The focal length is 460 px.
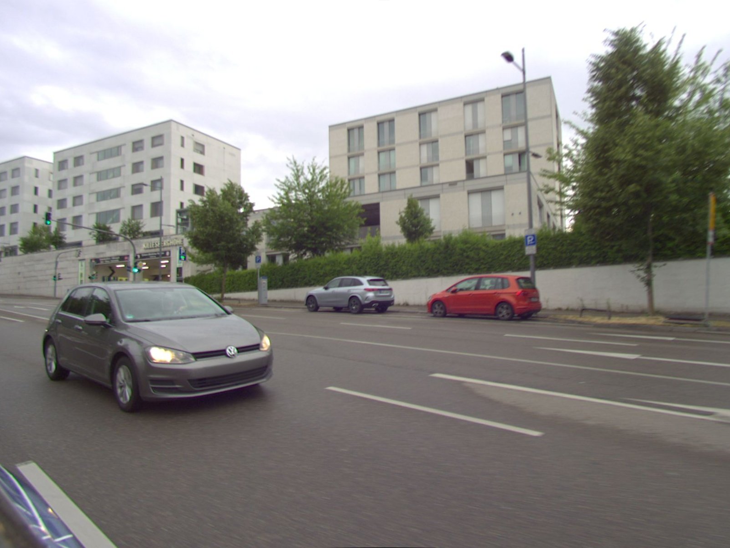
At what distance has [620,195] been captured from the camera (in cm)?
1312

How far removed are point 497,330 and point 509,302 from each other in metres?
2.54

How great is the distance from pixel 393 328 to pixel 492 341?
4208 mm

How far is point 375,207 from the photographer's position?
41574mm

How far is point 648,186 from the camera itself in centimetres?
1251

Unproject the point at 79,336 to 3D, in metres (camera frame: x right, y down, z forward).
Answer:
(-3.72, 0.80, 6.15)

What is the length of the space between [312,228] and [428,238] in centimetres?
1079

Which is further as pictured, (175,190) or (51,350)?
(175,190)

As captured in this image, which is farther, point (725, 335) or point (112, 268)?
point (112, 268)

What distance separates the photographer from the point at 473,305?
51.9 feet

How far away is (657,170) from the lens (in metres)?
12.0

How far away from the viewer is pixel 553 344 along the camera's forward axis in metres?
9.55

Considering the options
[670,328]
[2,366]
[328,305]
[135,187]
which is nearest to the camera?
[2,366]

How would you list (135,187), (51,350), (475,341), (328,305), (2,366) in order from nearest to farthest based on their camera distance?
(51,350) → (2,366) → (475,341) → (328,305) → (135,187)

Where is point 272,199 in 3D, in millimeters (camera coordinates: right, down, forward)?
(-6824, -5386, 34123)

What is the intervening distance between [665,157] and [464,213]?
24.6m

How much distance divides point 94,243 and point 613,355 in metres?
64.5

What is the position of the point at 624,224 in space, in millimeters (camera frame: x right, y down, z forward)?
(8247, -1512, 14020)

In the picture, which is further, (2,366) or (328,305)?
(328,305)

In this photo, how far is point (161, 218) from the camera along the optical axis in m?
60.5

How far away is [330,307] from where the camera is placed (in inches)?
824

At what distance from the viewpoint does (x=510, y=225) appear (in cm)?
3464

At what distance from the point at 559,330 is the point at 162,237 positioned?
5775 cm
